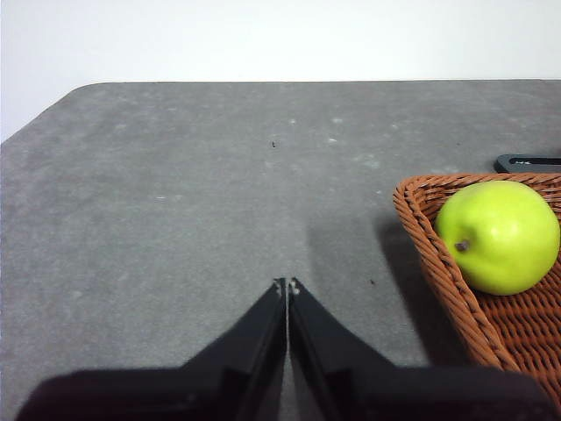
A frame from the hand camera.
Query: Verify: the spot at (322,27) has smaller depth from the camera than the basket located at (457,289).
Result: No
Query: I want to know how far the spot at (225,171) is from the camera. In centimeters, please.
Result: 44.4 cm
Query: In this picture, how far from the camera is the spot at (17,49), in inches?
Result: 26.6 in
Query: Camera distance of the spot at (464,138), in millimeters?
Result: 529 mm
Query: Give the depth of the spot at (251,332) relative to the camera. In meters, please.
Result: 0.093 m
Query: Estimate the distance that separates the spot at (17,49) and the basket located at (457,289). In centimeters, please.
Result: 78.6 cm
